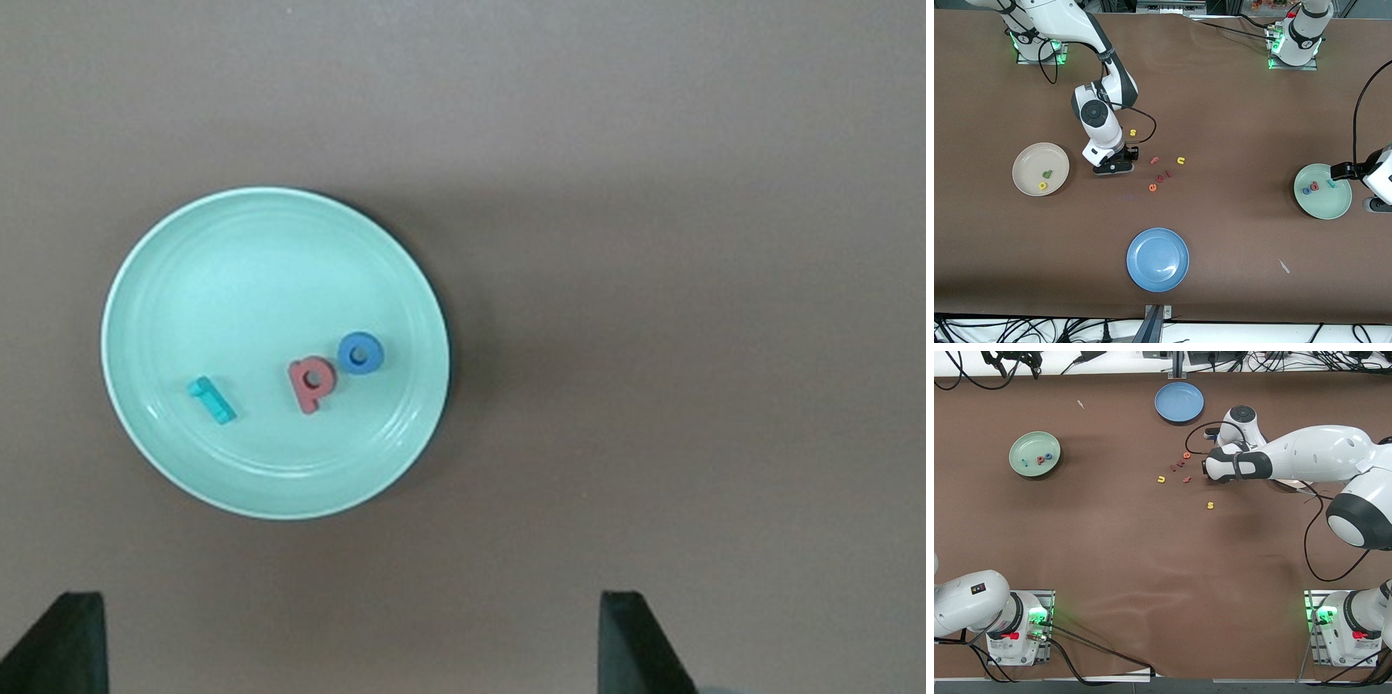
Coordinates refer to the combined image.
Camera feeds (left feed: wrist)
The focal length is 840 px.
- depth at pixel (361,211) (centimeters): 46.9
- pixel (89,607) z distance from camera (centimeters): 14.3
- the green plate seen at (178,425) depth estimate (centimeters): 49.7
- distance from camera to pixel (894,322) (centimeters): 49.2
